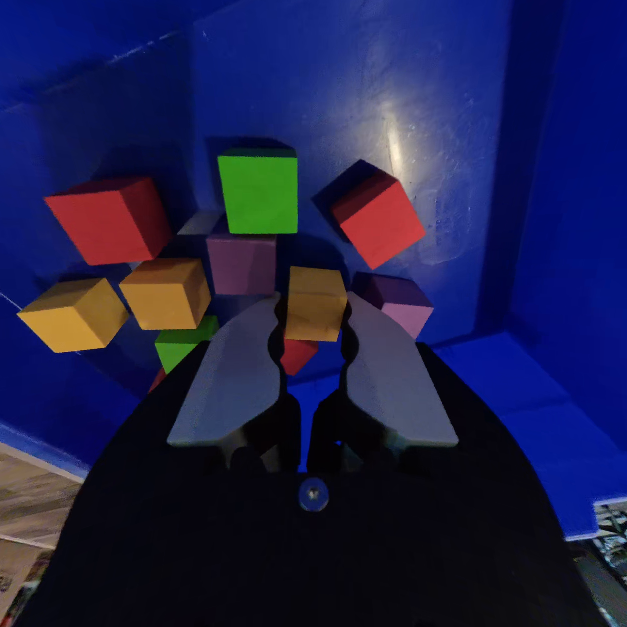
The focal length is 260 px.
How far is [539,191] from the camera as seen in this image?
11.6cm

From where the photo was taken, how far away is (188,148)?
0.102 metres

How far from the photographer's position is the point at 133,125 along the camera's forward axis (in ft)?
0.318

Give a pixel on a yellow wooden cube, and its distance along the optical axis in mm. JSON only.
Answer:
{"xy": [313, 303], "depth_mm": 112}

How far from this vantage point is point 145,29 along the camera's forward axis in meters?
0.077

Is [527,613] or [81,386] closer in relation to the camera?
[527,613]

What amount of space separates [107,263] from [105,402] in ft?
0.391

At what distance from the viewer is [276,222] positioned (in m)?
0.096

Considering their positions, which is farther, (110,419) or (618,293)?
(110,419)

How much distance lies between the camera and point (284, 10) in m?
0.082

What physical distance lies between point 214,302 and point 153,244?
49 millimetres

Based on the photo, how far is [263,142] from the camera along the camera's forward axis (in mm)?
103

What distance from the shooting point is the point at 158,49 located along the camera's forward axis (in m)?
0.085

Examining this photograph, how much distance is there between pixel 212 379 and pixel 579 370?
0.168 metres

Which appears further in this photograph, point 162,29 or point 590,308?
point 590,308

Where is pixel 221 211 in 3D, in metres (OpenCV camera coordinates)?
(-0.041, -0.046, 0.118)

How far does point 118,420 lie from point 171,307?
0.393 ft

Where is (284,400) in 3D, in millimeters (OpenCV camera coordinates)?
(-8, 24, 74)
